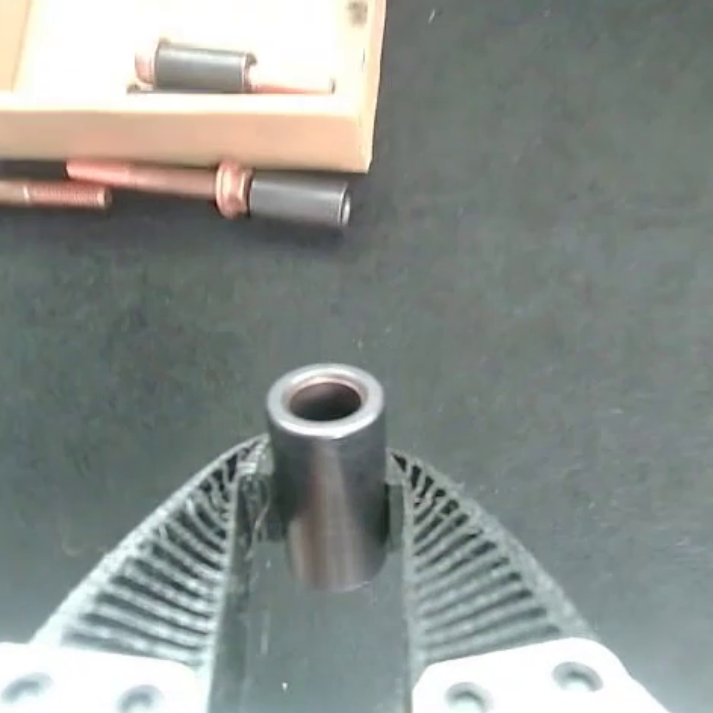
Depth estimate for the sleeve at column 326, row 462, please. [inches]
~4.3 inches
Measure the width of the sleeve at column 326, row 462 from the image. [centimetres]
~1.9 centimetres
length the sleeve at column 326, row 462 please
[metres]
~0.041 metres
